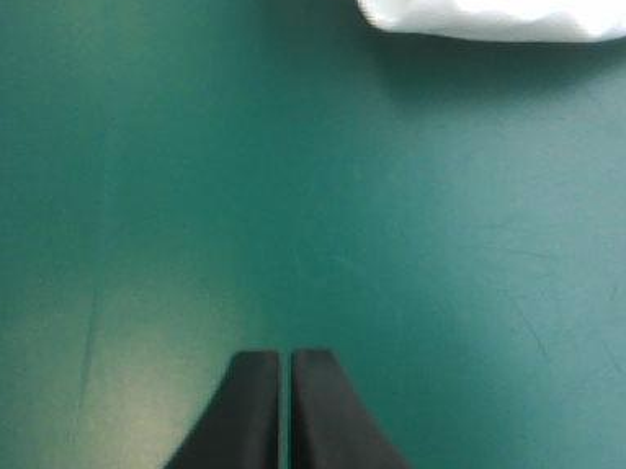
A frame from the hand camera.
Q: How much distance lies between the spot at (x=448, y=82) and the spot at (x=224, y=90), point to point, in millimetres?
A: About 95 mm
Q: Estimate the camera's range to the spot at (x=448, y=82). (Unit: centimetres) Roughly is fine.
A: About 33 cm
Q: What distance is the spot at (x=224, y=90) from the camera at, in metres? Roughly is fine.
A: About 0.35 m
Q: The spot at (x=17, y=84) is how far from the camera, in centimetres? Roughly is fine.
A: About 36 cm
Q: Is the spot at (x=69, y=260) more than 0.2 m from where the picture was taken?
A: Yes
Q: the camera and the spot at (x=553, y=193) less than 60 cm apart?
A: Yes
